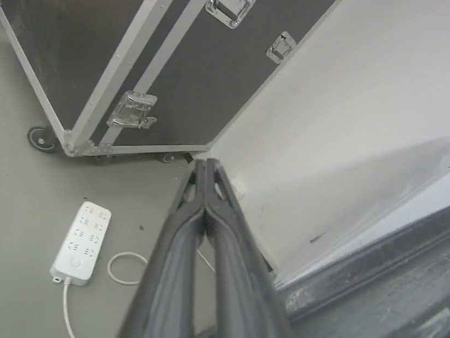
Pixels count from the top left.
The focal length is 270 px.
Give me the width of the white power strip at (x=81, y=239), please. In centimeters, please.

approx. 9.8 centimeters

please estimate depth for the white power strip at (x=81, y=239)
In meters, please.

approx. 0.735 meters

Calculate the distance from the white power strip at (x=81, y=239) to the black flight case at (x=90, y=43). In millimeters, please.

approx. 556 millimeters

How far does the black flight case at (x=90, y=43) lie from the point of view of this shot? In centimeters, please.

approx. 75.4 centimeters

